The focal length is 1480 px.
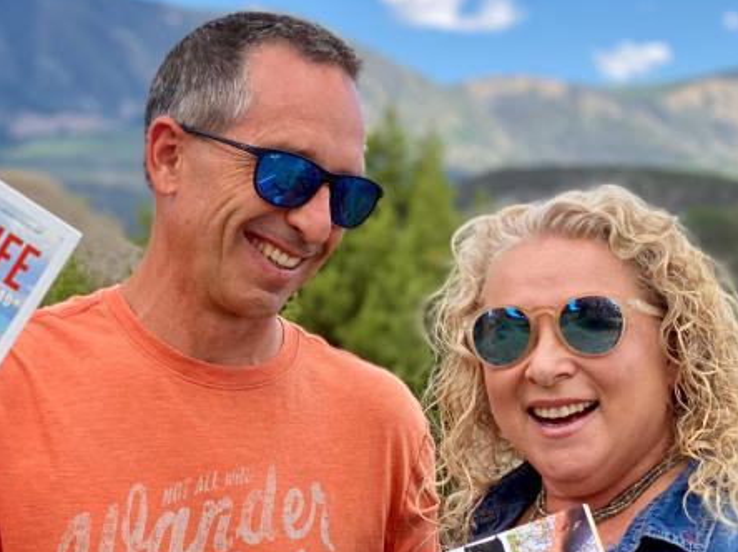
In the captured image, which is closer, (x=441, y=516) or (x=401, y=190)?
(x=441, y=516)

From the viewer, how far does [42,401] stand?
216cm

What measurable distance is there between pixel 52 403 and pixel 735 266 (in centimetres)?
5138

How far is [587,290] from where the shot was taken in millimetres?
2040

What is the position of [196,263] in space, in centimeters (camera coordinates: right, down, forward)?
(-26, -2, 225)

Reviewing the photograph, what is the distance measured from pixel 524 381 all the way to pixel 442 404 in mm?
361

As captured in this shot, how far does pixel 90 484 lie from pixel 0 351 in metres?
0.36

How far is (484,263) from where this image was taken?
2206 millimetres

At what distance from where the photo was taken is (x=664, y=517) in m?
1.93

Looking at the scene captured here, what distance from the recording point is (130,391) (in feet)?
7.23

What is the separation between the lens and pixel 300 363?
7.70ft

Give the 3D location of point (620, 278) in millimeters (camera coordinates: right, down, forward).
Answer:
(348, 4, 2065)

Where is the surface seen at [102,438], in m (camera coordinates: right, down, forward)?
(-0.39, 0.24, 2.16)

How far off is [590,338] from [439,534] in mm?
486

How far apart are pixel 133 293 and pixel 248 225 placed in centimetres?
24

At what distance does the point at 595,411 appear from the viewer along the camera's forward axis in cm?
201

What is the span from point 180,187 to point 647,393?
0.78 meters

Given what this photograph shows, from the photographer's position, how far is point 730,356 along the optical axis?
207 cm

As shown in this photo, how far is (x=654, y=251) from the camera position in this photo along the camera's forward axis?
208cm

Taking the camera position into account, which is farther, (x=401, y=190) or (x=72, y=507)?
(x=401, y=190)

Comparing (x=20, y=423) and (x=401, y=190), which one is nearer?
(x=20, y=423)
